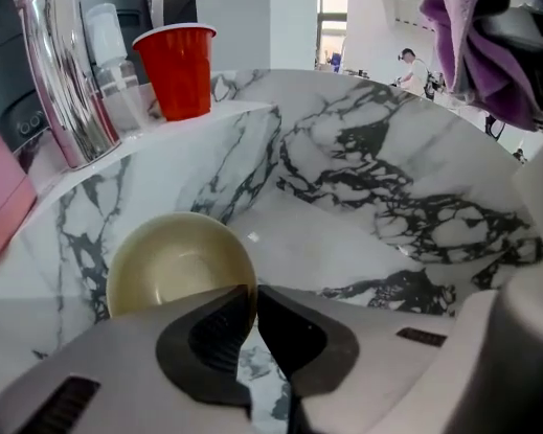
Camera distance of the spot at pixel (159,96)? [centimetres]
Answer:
Maybe 9.7cm.
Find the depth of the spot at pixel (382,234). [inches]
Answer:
7.2in or so.
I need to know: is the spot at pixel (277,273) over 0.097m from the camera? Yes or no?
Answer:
Yes
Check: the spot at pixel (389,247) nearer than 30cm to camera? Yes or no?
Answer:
Yes
